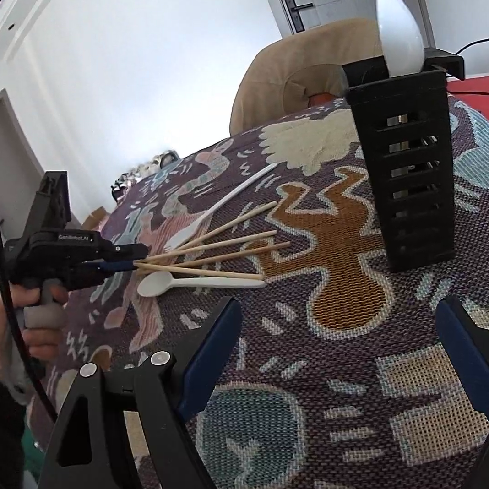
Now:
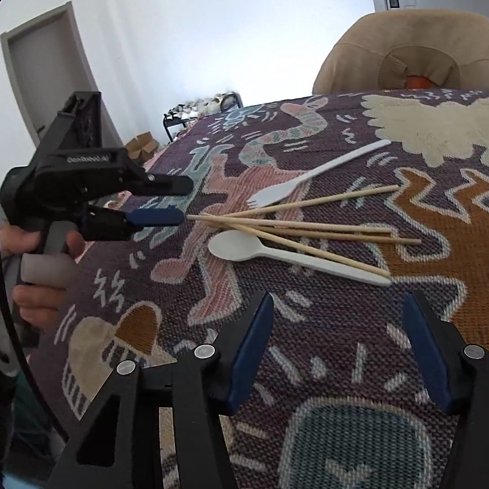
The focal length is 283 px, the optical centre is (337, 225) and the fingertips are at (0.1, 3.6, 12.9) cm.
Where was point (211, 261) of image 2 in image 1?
[142, 301]
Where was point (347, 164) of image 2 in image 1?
[239, 194]
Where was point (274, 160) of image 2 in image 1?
[185, 207]
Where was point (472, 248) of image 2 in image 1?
[336, 236]
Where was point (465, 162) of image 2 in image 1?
[340, 161]
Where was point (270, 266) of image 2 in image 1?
[180, 294]
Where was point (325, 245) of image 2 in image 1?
[218, 266]
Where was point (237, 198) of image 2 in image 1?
[158, 246]
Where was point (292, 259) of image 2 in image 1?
[193, 283]
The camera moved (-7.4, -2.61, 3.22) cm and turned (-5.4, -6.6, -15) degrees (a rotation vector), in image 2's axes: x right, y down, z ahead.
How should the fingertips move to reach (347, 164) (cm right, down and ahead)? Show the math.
Match in image 1: (239, 194)
Lens distortion: too large to triangulate
Depth ≈ 30.1 cm
Right of the camera = (x - centre x) * depth / focal length = (347 - 337) * 30.1 / 283 = 1.1 cm
Down from the camera = (y - centre y) * depth / focal length = (164 - 225) * 30.1 / 283 = -6.5 cm
From the fingertips = (right, down, depth) - fingertips = (1.1, -6.5, 30.1) - (0.1, 3.6, 12.9) = (1.0, -10.1, 17.2) cm
Between the fingers? no
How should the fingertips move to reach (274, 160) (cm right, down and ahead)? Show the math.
Match in image 1: (185, 207)
Lens distortion: too large to triangulate
Depth ≈ 33.0 cm
Right of the camera ≈ -7.6 cm
Down from the camera ≈ -7.8 cm
From the fingertips = (right, down, depth) - fingertips = (-7.6, -7.8, 33.0) - (0.1, 3.6, 12.9) = (-7.7, -11.4, 20.1) cm
Between the fingers? no
